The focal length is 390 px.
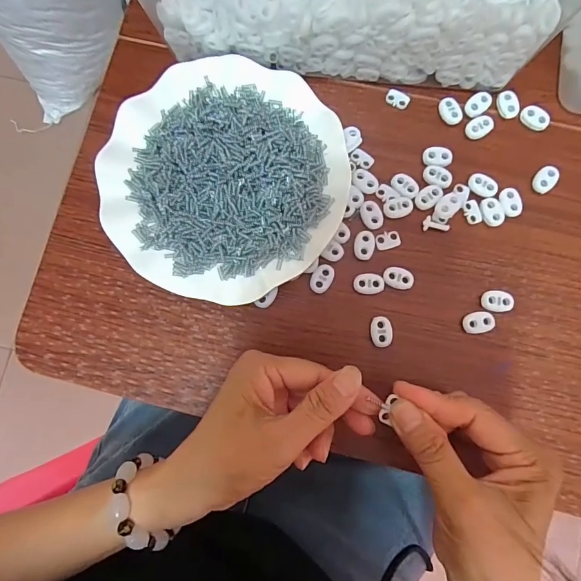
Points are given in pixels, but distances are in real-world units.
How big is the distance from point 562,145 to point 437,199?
0.11 meters

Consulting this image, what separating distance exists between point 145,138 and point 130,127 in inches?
0.51

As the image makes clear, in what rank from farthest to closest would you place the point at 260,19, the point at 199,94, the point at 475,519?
the point at 199,94, the point at 260,19, the point at 475,519

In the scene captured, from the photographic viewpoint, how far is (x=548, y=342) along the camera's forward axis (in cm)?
29.4

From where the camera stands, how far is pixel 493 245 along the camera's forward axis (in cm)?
30.6

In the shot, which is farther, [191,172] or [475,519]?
[191,172]

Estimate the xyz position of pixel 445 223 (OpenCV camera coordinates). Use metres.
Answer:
(0.120, -0.052, 0.306)

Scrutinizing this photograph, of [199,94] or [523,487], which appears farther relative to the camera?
[199,94]

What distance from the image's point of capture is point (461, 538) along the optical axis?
19.6 centimetres

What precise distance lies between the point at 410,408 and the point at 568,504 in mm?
157

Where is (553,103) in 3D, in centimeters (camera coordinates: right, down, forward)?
(21.1, -15.0, 31.7)

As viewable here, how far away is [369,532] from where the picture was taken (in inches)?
14.89

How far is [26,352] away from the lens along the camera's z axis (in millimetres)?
305

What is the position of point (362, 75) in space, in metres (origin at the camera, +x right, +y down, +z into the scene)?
(0.058, -0.174, 0.319)

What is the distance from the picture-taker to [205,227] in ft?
0.98

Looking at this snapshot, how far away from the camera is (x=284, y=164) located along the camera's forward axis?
293 mm

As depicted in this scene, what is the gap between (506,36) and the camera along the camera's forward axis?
26.4cm

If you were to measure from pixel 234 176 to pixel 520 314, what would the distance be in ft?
0.79

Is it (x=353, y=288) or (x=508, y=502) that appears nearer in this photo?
(x=508, y=502)

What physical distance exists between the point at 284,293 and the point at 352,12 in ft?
0.65

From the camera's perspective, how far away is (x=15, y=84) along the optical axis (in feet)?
3.31

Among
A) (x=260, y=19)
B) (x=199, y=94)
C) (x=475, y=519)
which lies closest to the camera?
(x=475, y=519)

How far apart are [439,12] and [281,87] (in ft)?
0.39
